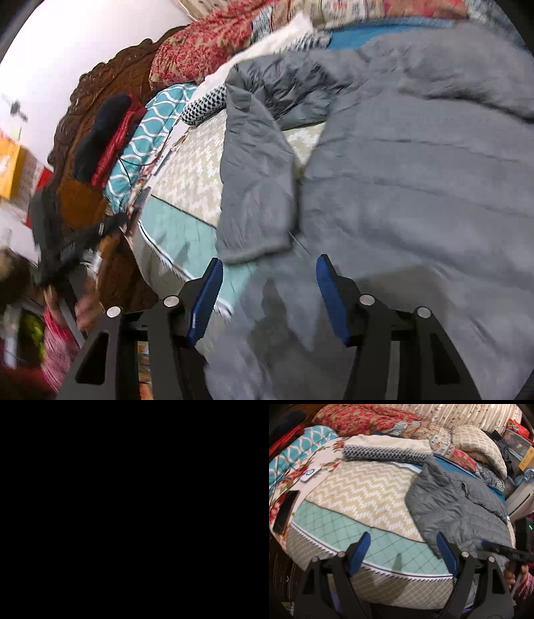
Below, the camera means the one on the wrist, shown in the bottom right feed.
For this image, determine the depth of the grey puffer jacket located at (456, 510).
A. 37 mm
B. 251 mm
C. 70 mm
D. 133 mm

B

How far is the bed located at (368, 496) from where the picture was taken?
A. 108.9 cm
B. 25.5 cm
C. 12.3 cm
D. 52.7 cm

B

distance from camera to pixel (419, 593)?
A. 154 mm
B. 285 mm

A

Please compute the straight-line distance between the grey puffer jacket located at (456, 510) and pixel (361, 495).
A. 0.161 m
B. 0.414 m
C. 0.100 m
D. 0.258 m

D

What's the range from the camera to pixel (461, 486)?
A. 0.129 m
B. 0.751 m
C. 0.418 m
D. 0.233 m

C

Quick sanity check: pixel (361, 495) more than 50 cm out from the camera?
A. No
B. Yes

A

